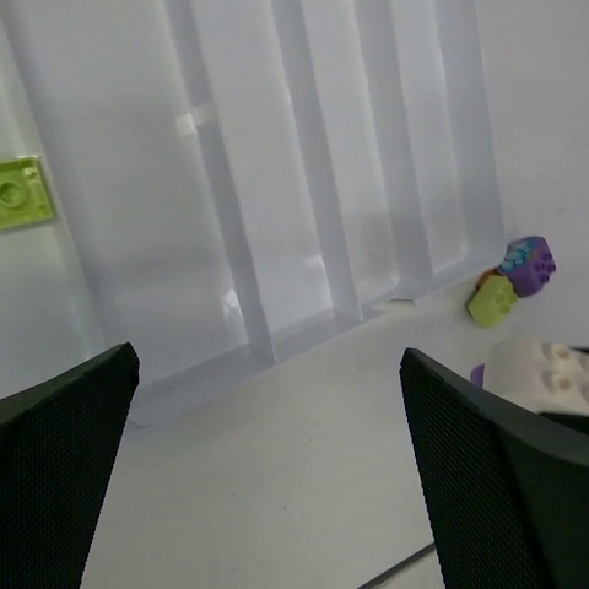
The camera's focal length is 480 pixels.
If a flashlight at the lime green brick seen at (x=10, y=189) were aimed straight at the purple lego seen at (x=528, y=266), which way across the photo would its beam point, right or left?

right

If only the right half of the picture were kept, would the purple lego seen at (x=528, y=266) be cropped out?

no

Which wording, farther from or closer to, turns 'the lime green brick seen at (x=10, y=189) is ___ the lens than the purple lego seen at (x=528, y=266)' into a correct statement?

closer to

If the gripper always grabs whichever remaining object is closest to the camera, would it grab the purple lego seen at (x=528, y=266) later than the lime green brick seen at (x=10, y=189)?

yes

